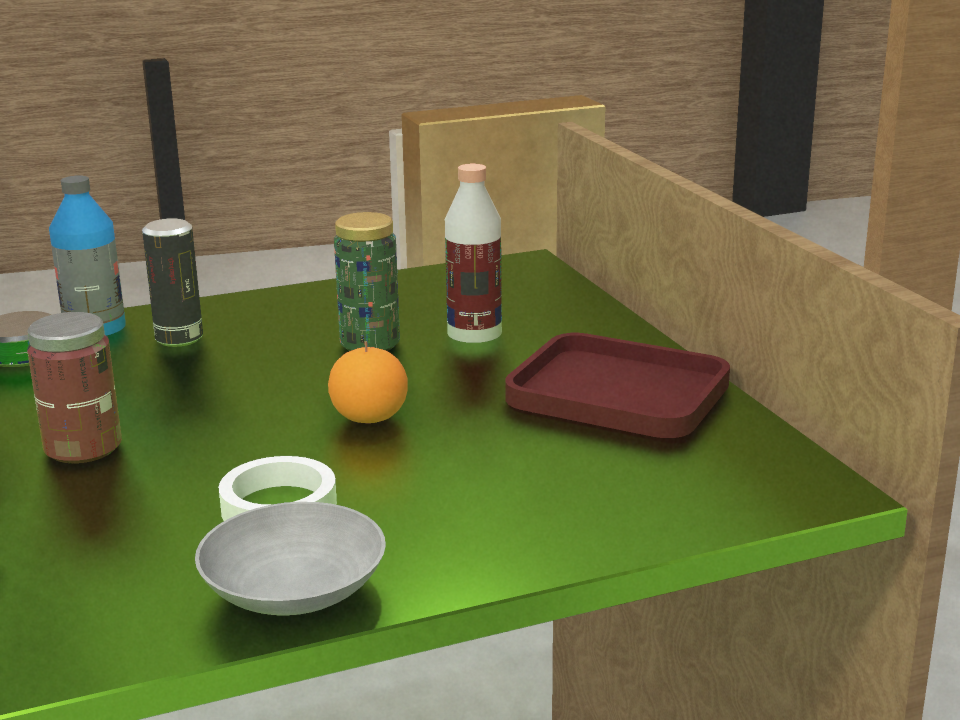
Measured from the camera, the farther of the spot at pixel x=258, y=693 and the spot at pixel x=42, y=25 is the spot at pixel x=42, y=25.
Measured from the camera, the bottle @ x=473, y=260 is 1.44 m away.
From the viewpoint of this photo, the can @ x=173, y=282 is 1.45 m away.
